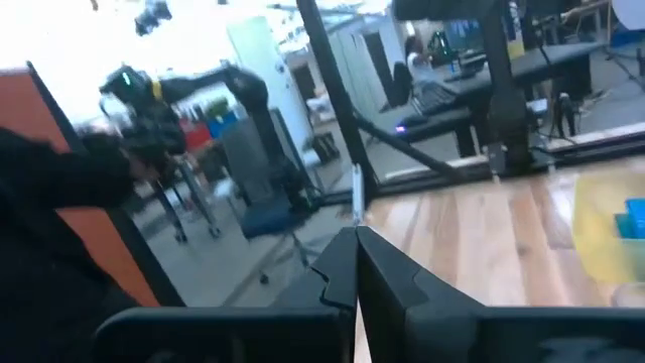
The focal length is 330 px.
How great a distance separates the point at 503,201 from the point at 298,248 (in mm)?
1804

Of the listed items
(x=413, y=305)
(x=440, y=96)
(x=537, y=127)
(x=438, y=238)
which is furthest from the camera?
(x=440, y=96)

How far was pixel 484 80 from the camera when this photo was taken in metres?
1.247

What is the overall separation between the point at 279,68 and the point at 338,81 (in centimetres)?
392.0

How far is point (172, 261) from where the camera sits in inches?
134.48

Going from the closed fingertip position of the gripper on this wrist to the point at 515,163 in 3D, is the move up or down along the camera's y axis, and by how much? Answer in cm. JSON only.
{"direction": "up", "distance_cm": 6.4}

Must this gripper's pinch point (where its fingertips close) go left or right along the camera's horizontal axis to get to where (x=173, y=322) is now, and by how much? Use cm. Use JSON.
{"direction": "left", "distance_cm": 2.6}

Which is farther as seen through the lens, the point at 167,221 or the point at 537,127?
the point at 167,221

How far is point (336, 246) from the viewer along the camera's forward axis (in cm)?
8.9

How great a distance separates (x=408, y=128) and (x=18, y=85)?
157.6 centimetres

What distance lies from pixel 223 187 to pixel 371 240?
79.98 inches

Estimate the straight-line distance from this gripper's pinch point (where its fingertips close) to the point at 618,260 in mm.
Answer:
439

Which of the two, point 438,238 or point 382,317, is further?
point 438,238

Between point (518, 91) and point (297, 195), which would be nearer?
point (518, 91)

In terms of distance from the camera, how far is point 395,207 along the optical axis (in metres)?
0.807

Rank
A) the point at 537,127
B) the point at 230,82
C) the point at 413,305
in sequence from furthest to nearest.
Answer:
the point at 230,82, the point at 537,127, the point at 413,305

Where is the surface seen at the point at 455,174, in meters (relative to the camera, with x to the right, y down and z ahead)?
(0.318, -0.023, 0.792)

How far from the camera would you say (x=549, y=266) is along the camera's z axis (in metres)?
0.453

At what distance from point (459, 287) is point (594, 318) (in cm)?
49.4

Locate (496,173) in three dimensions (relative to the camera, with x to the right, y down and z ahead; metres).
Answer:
(0.397, -0.024, 0.749)

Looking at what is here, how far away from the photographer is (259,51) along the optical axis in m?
4.208

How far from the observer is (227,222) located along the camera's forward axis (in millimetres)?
3949

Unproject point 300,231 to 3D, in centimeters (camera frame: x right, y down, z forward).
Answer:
(-18.7, 37.9, 263.7)

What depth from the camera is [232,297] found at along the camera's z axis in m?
2.338

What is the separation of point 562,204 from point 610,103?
347.1 centimetres

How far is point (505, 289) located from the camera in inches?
17.42

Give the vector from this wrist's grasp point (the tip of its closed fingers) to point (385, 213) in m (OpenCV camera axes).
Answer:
(0.139, 0.052, 0.689)
